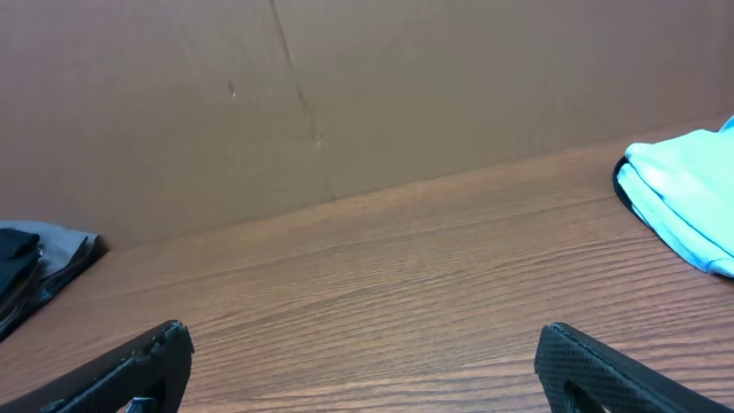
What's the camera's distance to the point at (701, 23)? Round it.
Approx. 0.51 m.
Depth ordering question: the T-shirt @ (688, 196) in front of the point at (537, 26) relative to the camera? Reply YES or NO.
YES.
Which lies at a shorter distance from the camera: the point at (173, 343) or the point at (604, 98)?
The point at (173, 343).
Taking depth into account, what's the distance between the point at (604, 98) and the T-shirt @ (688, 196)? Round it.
Approx. 0.24 m.
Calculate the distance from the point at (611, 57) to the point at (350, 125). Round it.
Approx. 0.39 m.
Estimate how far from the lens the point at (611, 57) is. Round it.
Approx. 0.53 m.
